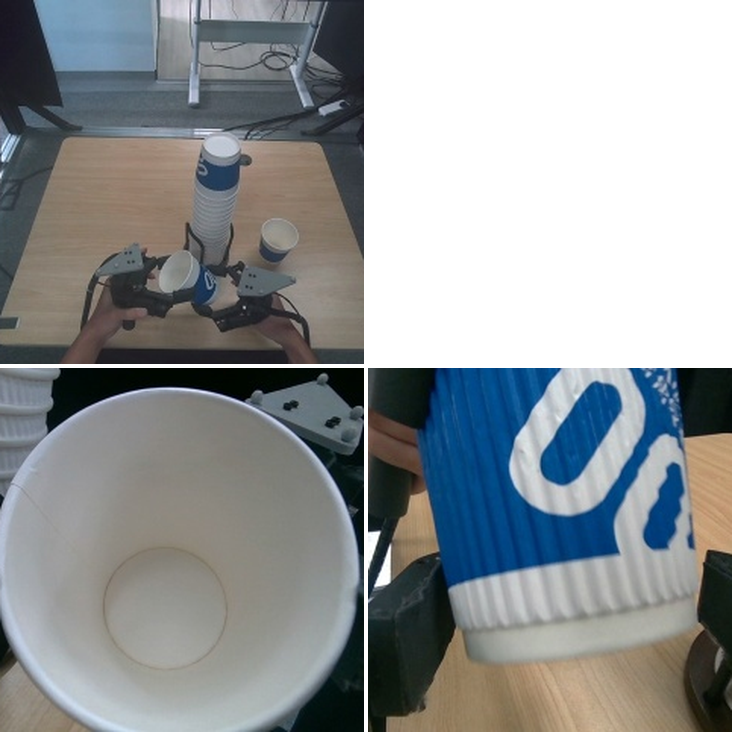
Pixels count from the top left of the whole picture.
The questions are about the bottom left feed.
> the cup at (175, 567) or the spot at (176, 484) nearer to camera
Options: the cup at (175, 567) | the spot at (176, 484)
the spot at (176, 484)
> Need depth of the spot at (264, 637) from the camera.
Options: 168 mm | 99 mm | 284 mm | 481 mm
99 mm
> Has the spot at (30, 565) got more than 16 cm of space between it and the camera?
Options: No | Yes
No
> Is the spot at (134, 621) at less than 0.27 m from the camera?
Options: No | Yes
Yes
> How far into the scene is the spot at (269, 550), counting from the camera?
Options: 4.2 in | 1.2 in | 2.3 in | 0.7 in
4.2 in
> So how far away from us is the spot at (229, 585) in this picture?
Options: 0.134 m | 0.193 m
0.134 m
